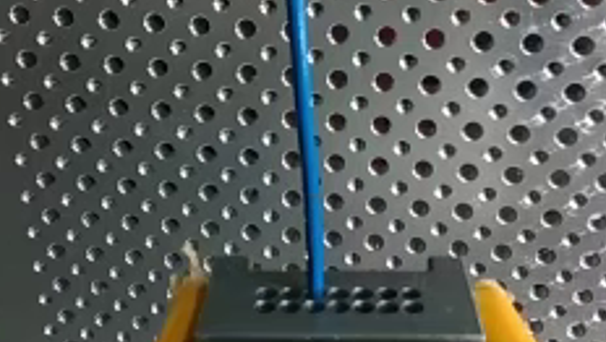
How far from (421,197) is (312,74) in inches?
3.01

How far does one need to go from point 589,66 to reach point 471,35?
0.165ft

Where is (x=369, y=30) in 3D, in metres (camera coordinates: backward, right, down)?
(-0.332, 0.028, -0.059)

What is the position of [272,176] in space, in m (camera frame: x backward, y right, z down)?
(-0.372, -0.014, 0.003)

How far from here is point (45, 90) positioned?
365 mm

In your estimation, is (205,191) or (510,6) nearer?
(510,6)

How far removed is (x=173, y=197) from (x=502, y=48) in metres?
0.167

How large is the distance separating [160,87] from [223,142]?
0.037 m

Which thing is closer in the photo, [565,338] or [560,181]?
[560,181]

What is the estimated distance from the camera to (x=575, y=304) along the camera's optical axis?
373 millimetres

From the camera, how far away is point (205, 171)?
37.1 cm

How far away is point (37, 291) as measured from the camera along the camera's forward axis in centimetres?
41.6

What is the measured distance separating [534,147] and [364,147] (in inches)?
2.95

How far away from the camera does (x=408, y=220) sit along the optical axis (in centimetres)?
36.7

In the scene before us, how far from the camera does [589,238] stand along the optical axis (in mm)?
358

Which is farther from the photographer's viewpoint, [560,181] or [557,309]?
[557,309]

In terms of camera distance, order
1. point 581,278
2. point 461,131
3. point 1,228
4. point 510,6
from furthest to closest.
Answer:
1. point 1,228
2. point 581,278
3. point 461,131
4. point 510,6

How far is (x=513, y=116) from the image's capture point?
33.9 centimetres

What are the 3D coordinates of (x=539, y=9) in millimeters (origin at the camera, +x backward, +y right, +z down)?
(-318, 96, -66)

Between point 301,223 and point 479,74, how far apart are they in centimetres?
10.9

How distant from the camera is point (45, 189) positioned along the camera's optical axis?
388 millimetres

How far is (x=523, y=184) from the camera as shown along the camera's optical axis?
0.351m

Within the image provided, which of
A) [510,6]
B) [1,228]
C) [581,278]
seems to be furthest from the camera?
[1,228]
